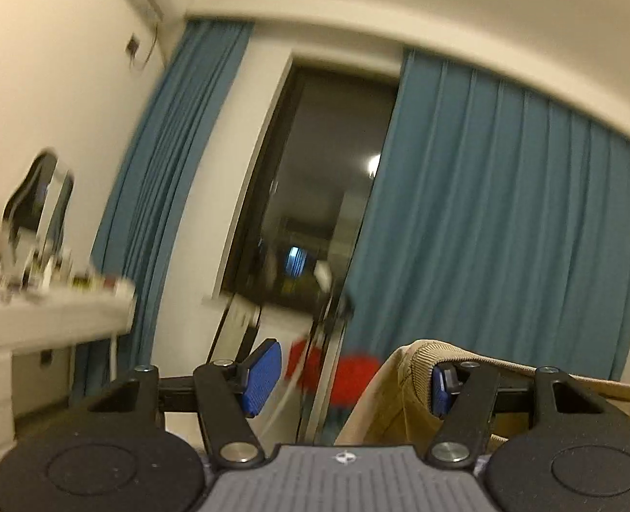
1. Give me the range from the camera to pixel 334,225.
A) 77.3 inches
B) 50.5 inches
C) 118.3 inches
A)
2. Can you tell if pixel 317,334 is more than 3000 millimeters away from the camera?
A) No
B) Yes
A)
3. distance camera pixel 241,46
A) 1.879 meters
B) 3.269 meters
A)
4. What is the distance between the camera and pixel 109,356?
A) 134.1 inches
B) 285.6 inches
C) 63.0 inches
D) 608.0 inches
C)
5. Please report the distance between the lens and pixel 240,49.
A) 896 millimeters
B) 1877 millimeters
B)
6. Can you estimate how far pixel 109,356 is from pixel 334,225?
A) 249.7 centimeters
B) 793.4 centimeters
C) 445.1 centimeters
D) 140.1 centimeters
D)
